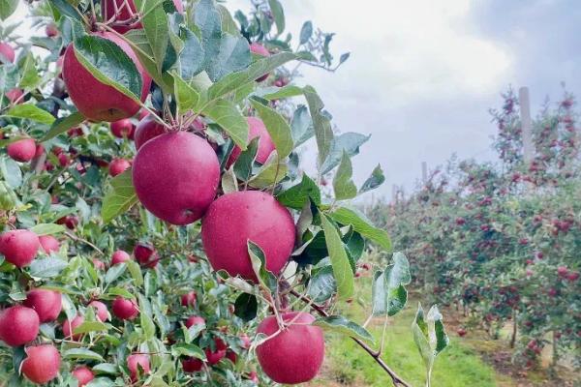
Query: Given the green leaf at column 248, row 74 and the spot at pixel column 201, row 124, return the one closer to the camera.
Result: The green leaf at column 248, row 74, I think.
Query: Depth of the spot at pixel column 101, row 65 from the viewer? Use cm.
Result: Estimated at 69.3cm.
Query: What's the z-distance of the ripe apple at column 176, row 176 from the camera? Use cm.
Result: It's 72.4cm away.
